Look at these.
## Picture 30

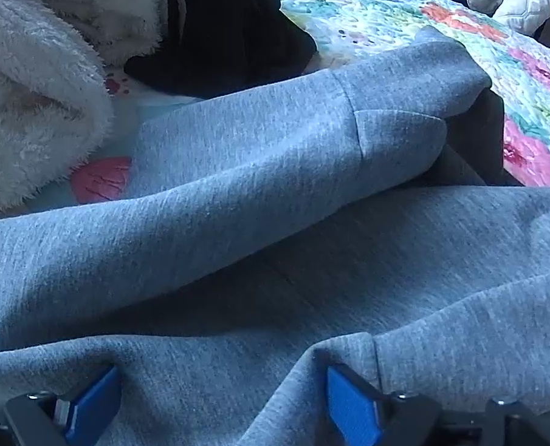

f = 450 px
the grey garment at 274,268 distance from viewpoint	17.7 cm.
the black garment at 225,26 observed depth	33.7 cm.
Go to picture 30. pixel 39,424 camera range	7.5 cm.
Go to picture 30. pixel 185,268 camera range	15.5 cm.
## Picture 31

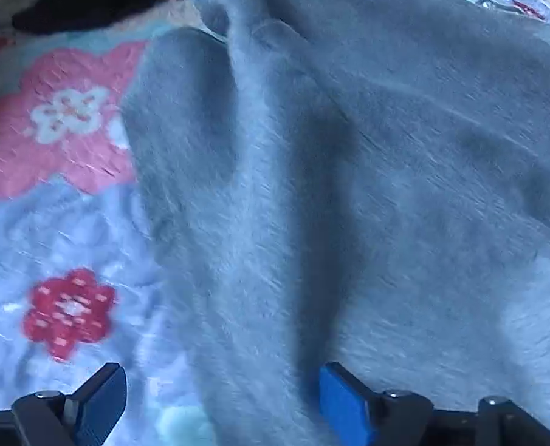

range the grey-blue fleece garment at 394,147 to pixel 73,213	17.6 cm.
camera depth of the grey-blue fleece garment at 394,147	23.8 cm.
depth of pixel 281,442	15.7 cm.
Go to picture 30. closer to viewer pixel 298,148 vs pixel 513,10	Pixel 298,148.
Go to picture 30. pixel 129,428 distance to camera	13.3 cm.
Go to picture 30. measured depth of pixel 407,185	19.9 cm.
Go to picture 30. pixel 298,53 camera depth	39.5 cm.
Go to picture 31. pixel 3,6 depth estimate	32.8 cm.
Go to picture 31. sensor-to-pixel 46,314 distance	19.1 cm.
